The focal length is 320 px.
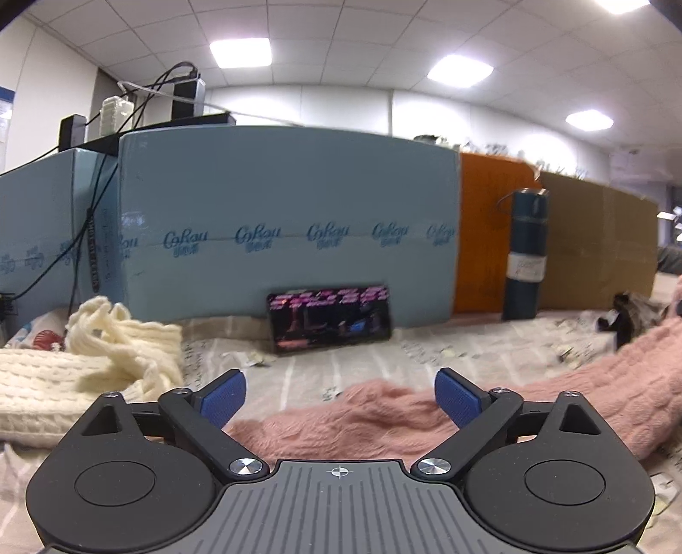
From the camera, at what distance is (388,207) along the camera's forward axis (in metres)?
0.42

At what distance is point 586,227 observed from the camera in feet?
1.70

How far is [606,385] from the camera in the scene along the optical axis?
0.732 feet

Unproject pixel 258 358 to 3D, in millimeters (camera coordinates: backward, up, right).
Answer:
(-332, -87, -89)

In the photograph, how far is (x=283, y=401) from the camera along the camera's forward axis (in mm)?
256

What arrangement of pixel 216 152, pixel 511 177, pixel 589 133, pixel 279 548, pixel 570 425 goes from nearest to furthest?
pixel 279 548, pixel 570 425, pixel 216 152, pixel 511 177, pixel 589 133

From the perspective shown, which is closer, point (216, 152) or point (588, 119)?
point (216, 152)

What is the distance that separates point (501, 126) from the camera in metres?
3.76

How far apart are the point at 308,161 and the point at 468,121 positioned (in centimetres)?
423.4

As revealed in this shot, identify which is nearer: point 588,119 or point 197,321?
point 197,321

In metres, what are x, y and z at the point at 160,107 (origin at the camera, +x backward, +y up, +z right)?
(-3.182, 2.176, -2.264)

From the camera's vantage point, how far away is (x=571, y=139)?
152.23 inches

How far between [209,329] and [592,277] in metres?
0.72

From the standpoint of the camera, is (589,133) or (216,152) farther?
(589,133)

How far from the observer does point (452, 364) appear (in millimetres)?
325

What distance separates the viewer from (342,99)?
11.456ft

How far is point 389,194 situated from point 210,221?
23.0 centimetres

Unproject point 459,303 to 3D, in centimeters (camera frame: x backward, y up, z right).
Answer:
(-51.9, -4.4, 20.1)

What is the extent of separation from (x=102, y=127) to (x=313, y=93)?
369.0 cm

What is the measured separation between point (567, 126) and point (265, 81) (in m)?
4.40

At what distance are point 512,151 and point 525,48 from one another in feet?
6.40

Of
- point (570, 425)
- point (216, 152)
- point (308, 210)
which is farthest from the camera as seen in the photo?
point (308, 210)

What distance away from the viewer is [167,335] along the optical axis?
0.874 ft
